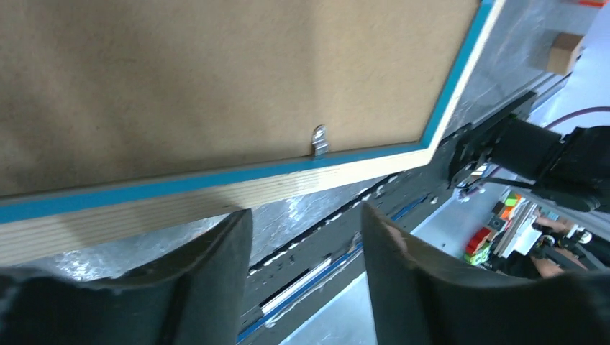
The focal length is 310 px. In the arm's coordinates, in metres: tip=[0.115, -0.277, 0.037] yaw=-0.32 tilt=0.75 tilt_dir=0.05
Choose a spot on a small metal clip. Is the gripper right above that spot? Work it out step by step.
Small metal clip: at (321, 145)
Spot straight below the gripper: (284, 195)
Gap right in the picture ≈ 0.028 m
Gap up in the picture ≈ 0.016 m
Picture right, in the arm's axes = (cos(yaw), sin(yaw)) = (cos(-0.32), sin(-0.32)) = (0.949, -0.315)
Picture up, in the arm's axes = (-sin(yaw), cos(yaw)) = (0.315, 0.949)
Move = gap right × picture right + gap up × picture up = 0.028 × (0.949, -0.315) + 0.016 × (0.315, 0.949) = (0.032, 0.006) m
Target = tip + move = (0.115, -0.277) + (0.032, 0.006) = (0.147, -0.271) m
Length of the move = √(0.032² + 0.006²) = 0.033 m
Lined up (within 0.02 m)? 0.033 ≥ 0.02, so no
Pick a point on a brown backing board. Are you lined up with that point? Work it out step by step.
Brown backing board: at (157, 86)
Spot straight below the gripper: (284, 195)
Gap right in the picture ≈ -0.043 m
Gap up in the picture ≈ 0.067 m
Picture right, in the arm's axes = (cos(yaw), sin(yaw)) = (cos(-0.32), sin(-0.32)) = (0.949, -0.315)
Picture up, in the arm's axes = (-sin(yaw), cos(yaw)) = (0.315, 0.949)
Move = gap right × picture right + gap up × picture up = -0.043 × (0.949, -0.315) + 0.067 × (0.315, 0.949) = (-0.020, 0.077) m
Target = tip + move = (0.115, -0.277) + (-0.020, 0.077) = (0.095, -0.200) m
Length of the move = √((-0.020)² + 0.077²) = 0.080 m
Lined up (within 0.02 m)? 0.080 ≥ 0.02, so no
